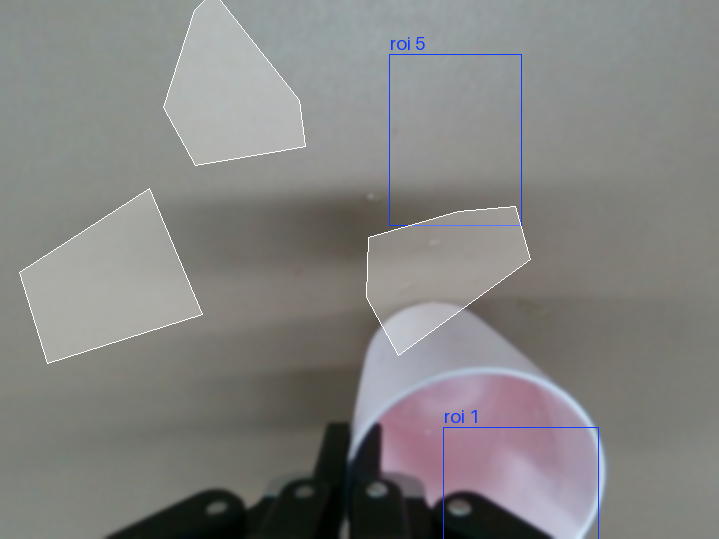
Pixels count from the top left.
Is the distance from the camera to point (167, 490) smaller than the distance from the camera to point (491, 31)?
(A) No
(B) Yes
A
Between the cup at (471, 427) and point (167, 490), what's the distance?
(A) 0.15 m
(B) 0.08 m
A
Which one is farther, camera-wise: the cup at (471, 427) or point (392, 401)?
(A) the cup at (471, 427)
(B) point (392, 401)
A
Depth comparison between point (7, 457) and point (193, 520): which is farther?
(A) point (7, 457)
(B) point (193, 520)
A
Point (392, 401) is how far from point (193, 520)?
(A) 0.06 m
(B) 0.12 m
A
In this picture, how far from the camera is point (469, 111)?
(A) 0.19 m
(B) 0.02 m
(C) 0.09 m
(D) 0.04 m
A
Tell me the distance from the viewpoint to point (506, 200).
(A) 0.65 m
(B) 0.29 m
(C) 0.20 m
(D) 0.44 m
C
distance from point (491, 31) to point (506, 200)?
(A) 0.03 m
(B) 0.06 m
B
